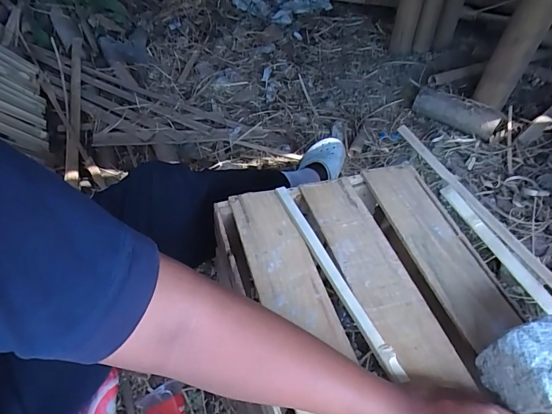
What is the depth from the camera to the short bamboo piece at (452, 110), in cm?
123.2
